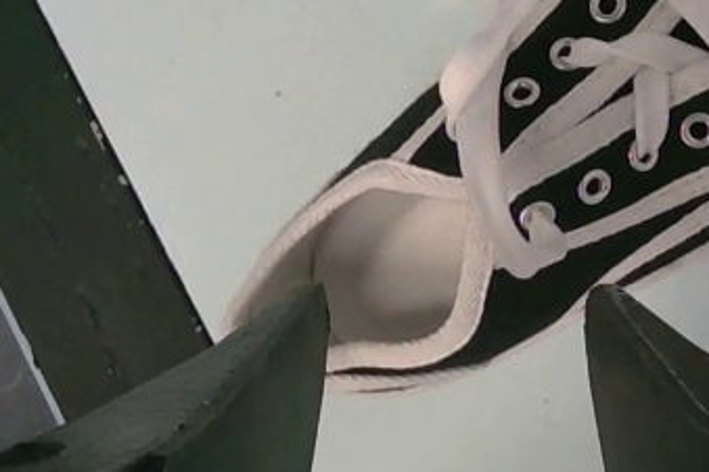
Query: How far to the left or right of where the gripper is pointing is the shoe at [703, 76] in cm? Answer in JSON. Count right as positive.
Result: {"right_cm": 5.9}
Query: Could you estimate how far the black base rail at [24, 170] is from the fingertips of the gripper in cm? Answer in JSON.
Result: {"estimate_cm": 34.0}
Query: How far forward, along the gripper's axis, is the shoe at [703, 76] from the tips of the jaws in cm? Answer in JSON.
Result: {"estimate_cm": 6.4}
